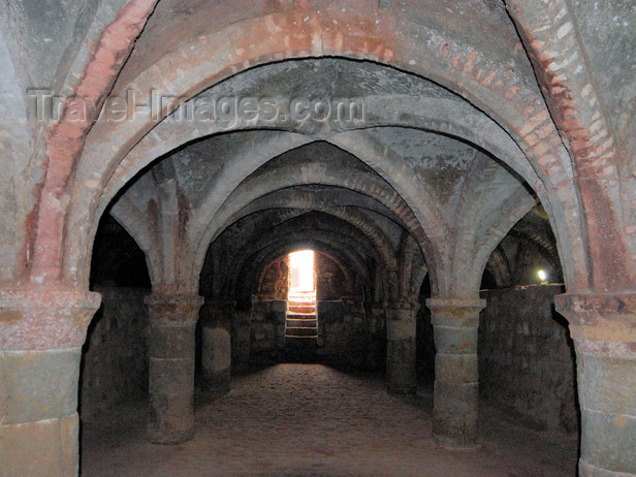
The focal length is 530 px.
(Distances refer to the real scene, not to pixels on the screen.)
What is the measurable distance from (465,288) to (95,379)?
242 inches

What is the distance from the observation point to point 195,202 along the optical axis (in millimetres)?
6606

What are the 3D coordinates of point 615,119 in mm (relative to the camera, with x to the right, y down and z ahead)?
(1735, -695, 3037)

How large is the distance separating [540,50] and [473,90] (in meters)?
0.68

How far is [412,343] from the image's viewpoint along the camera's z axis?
402 inches

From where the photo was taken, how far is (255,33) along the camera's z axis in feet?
11.4

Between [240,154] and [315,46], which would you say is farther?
[240,154]

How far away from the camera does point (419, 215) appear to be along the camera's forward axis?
6.51 metres

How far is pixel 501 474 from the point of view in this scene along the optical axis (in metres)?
5.61

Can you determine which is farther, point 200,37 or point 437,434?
point 437,434

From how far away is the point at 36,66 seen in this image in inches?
120

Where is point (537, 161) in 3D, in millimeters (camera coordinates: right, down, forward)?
(1454, -510, 3464)

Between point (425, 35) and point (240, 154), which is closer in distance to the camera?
point (425, 35)

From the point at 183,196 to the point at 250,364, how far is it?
965 centimetres

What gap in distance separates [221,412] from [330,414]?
1.79 meters

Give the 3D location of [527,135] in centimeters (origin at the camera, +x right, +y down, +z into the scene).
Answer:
(138, -68, 345)

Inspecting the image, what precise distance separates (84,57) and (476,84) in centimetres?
241

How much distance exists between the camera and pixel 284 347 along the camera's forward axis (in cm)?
1646

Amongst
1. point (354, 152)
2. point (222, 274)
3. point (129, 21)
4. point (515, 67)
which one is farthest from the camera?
point (222, 274)

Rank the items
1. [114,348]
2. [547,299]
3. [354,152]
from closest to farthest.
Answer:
1. [354,152]
2. [547,299]
3. [114,348]

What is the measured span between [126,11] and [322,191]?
21.1 feet

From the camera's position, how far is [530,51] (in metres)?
2.91

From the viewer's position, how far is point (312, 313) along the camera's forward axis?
18.0 m
